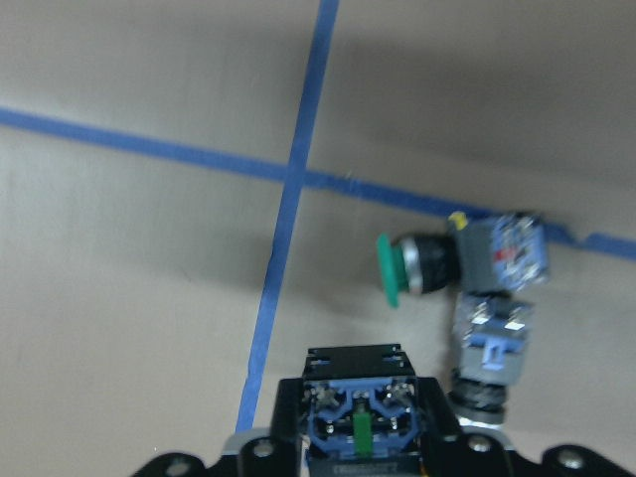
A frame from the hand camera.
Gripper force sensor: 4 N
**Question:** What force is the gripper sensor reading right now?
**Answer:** The gripper force sensor reads 4 N.

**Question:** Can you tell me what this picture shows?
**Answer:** A dark gripper at the bottom edge is over a pale surface marked with crossing lines of blue tape, with a few small grey and black parts, one with a round green end, lying on the right.

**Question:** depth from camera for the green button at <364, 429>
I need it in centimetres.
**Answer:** Along the camera's viewing axis, the green button at <364, 429> is 12.3 centimetres out.

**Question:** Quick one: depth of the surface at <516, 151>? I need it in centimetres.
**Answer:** Seen from the camera, the surface at <516, 151> lies at a depth of 26.0 centimetres.

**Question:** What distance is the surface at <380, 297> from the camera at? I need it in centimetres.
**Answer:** In this image, the depth of the surface at <380, 297> is roughly 28.5 centimetres.

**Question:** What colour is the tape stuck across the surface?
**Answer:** Blue

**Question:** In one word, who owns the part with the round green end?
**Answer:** Unknown

